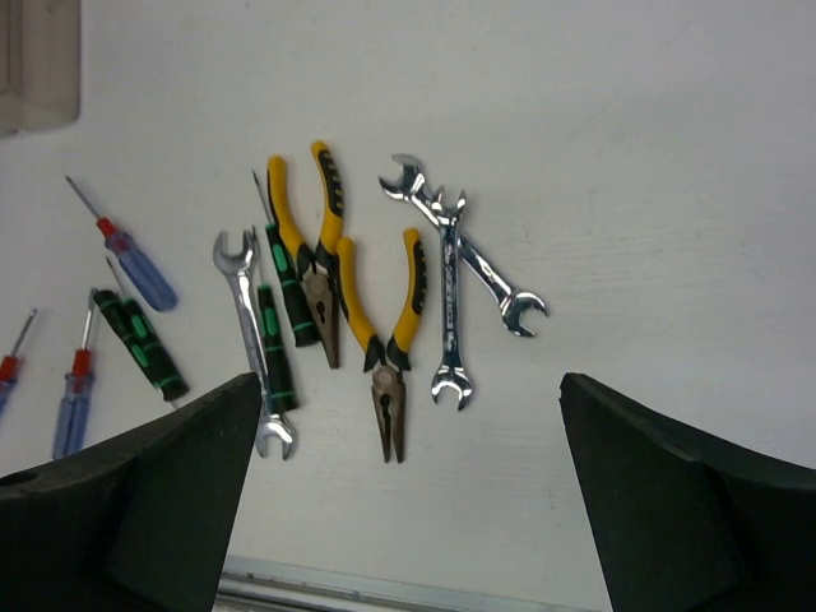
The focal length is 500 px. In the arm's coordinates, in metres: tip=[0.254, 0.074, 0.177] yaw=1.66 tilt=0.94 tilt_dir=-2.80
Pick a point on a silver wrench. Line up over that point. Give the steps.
Silver wrench: pixel (451, 375)
Going straight down, the gripper lands at: (506, 359)
Gap right in the image ≈ -0.036 m
Gap up in the image ≈ -0.011 m
Image right, in the arm's axes = (cos(yaw), sin(yaw)) = (cos(1.66), sin(1.66)) = (-0.089, 0.996)
Image up, in the arm's axes = (-sin(yaw), cos(yaw)) = (-0.996, -0.089)
Move = gap right × image right + gap up × image up = -0.036 × (-0.089, 0.996) + (-0.011) × (-0.996, -0.089) = (0.014, -0.035) m
New position = tip + move = (0.254, 0.074) + (0.014, -0.035) = (0.268, 0.039) m
Distance to move = √(0.014² + (-0.035)²) = 0.038 m
Lined up before the move (within 0.02 m)? 0.038 ≥ 0.02, so no
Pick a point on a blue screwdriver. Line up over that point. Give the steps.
Blue screwdriver: pixel (74, 407)
Going straight down, the gripper lands at: (506, 359)
Gap right in the image ≈ -0.377 m
Gap up in the image ≈ -0.043 m
Image right, in the arm's axes = (cos(yaw), sin(yaw)) = (cos(1.66), sin(1.66)) = (-0.089, 0.996)
Image up, in the arm's axes = (-sin(yaw), cos(yaw)) = (-0.996, -0.089)
Move = gap right × image right + gap up × image up = -0.377 × (-0.089, 0.996) + (-0.043) × (-0.996, -0.089) = (0.076, -0.372) m
New position = tip + move = (0.254, 0.074) + (0.076, -0.372) = (0.330, -0.298) m
Distance to move = √(0.076² + (-0.372)²) = 0.380 m
Lined up before the move (within 0.02 m)? 0.380 ≥ 0.02, so no
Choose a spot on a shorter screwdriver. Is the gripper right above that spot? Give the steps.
Shorter screwdriver: pixel (157, 292)
Going straight down, the gripper lands at: (506, 359)
Gap right in the image ≈ -0.283 m
Gap up in the image ≈ 0.054 m
Image right, in the arm's axes = (cos(yaw), sin(yaw)) = (cos(1.66), sin(1.66)) = (-0.089, 0.996)
Image up, in the arm's axes = (-sin(yaw), cos(yaw)) = (-0.996, -0.089)
Move = gap right × image right + gap up × image up = -0.283 × (-0.089, 0.996) + 0.054 × (-0.996, -0.089) = (-0.029, -0.287) m
New position = tip + move = (0.254, 0.074) + (-0.029, -0.287) = (0.225, -0.213) m
Distance to move = √((-0.029)² + (-0.287)²) = 0.288 m
Lined up (within 0.02 m)? 0.288 ≥ 0.02, so no
